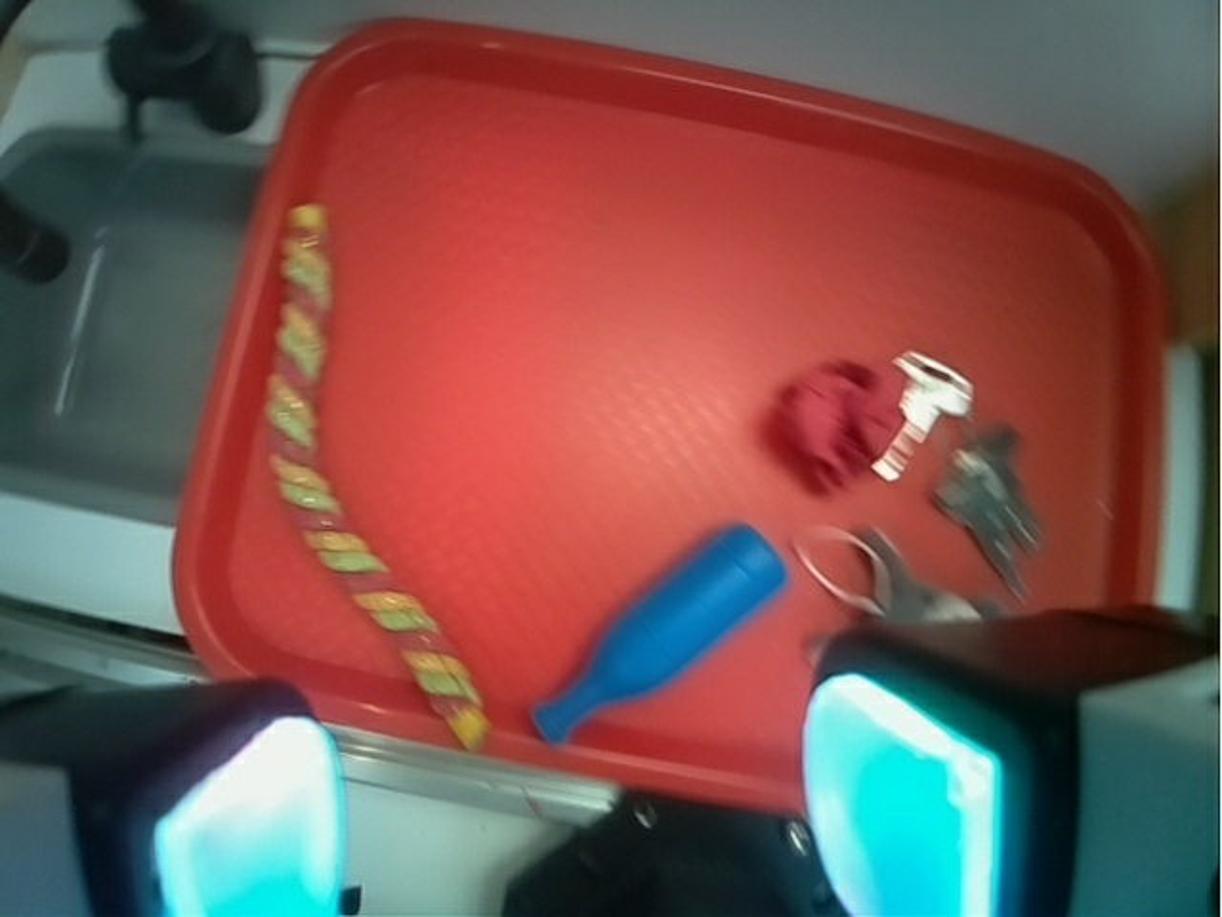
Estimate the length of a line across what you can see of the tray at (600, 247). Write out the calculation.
Actual size: about 29.1 cm
Opposite edges: (618, 779), (767, 80)
Size in pixels = sqrt((767 - 618)^2 + (779 - 80)^2) = 715 px
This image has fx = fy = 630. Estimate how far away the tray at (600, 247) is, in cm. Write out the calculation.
Depth = focal length * actual size / size in pixels = 630 * 29.1 / 715 = 25.6 cm
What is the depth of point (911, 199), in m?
0.268
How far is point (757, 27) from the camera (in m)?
0.243
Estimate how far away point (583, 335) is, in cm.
25.9
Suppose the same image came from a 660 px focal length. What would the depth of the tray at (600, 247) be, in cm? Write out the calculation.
Depth = focal length * actual size / size in pixels = 660 * 29.1 / 715 = 26.9 cm
